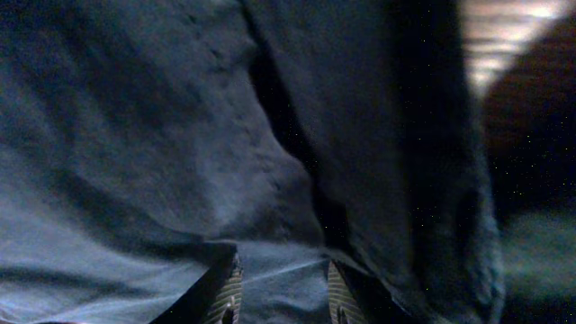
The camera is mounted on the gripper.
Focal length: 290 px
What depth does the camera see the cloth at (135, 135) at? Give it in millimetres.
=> about 78 millimetres
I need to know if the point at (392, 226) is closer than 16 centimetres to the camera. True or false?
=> true
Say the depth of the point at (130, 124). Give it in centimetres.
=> about 7.6 centimetres
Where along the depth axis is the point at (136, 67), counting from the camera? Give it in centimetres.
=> about 6.5 centimetres
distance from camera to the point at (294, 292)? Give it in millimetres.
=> about 110 millimetres
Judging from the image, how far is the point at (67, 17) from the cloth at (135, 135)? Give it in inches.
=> about 1.2 inches
